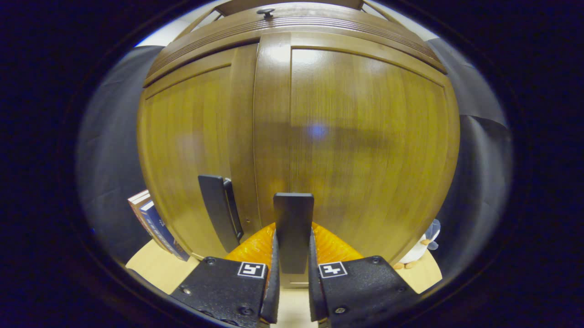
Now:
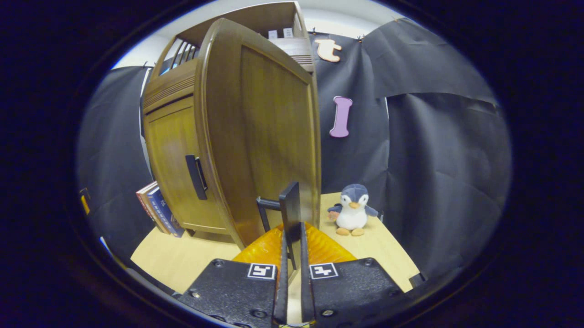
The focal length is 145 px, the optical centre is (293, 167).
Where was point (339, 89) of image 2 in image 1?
hidden
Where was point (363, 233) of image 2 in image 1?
[415, 265]
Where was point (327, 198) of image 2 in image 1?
hidden
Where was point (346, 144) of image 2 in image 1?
hidden
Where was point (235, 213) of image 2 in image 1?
moved
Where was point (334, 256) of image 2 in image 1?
on the gripper
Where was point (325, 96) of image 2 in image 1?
hidden
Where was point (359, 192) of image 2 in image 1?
[435, 227]
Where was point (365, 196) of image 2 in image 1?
[437, 230]
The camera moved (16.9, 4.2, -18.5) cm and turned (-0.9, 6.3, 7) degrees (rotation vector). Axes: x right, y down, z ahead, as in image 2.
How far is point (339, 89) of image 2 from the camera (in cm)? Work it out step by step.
Match in image 1: hidden, so can't triangulate
Depth ~ 77.3 cm
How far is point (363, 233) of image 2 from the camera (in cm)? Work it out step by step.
Match in image 1: (415, 265)
Lens distortion: too large to triangulate
Depth ~ 47.5 cm
